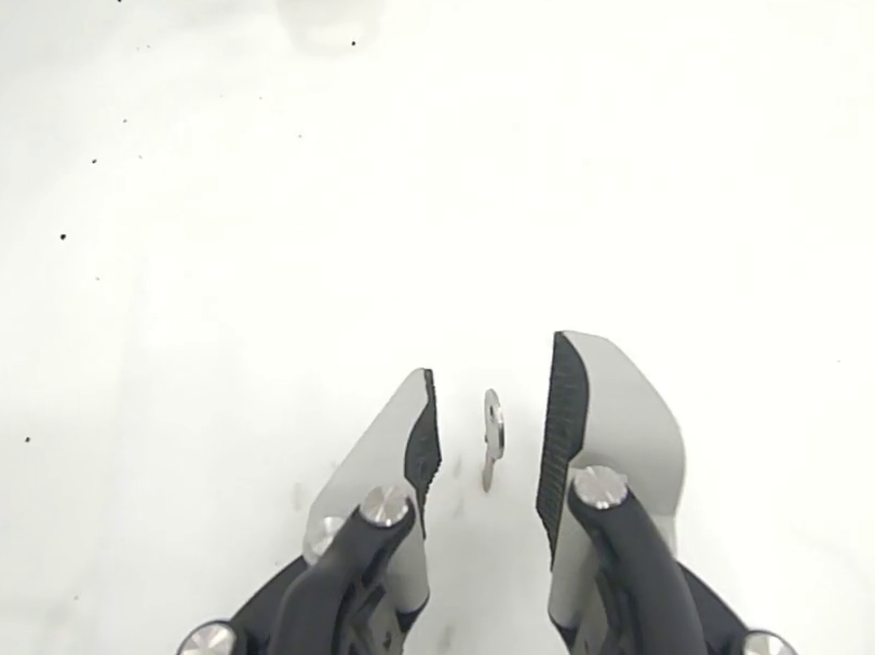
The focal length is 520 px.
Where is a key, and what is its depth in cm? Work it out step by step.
Pixel: (493, 438)
Endpoints: (493, 478), (495, 391)
Size in pixels = sqrt((495 - 493)**2 + (478 - 391)**2) = 87 px
True size ~ 2.7 cm
Distance = focal length * true size / size in pixels = 520 * 2.7 / 87 = 16.1 cm
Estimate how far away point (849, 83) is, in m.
0.196
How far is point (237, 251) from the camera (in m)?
0.181
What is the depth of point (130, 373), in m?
0.171
